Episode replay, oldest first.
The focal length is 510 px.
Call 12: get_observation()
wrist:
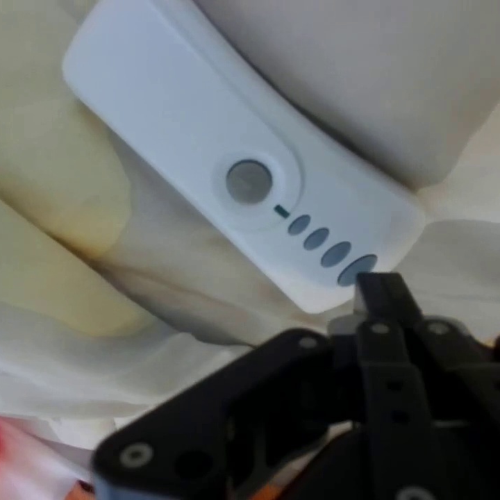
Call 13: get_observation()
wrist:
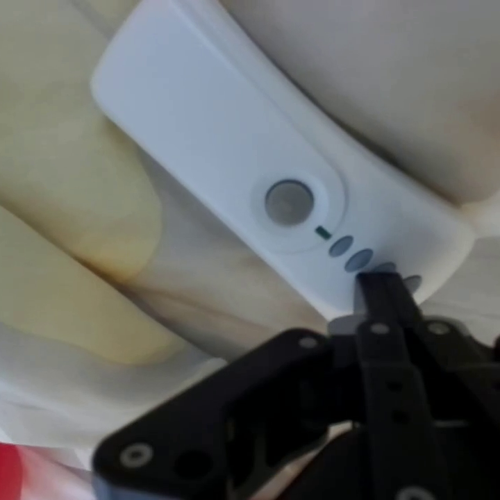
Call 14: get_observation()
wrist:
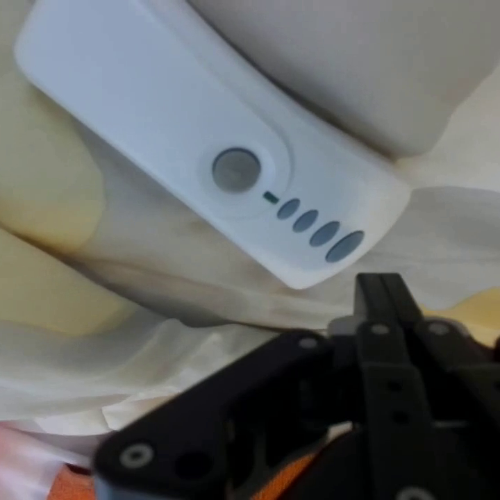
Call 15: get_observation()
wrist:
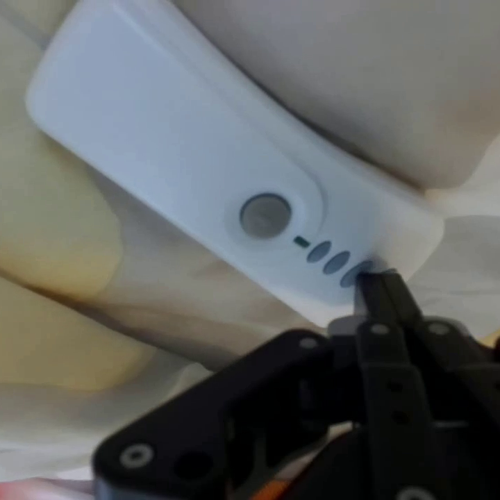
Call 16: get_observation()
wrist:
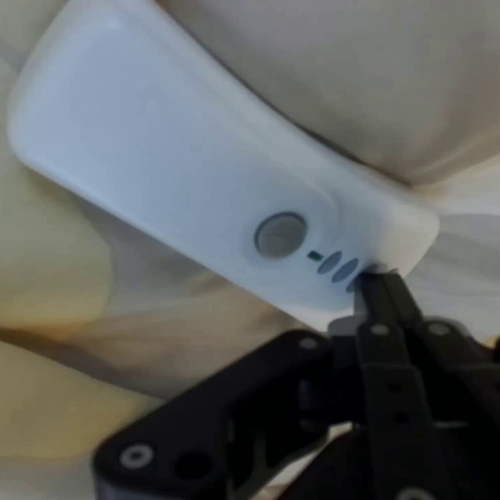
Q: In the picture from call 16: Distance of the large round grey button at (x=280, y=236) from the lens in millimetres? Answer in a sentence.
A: The large round grey button at (x=280, y=236) is at a depth of 133mm.
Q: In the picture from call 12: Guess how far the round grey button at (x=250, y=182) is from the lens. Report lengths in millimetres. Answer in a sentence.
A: Measured from the camera, the round grey button at (x=250, y=182) is 166mm away.
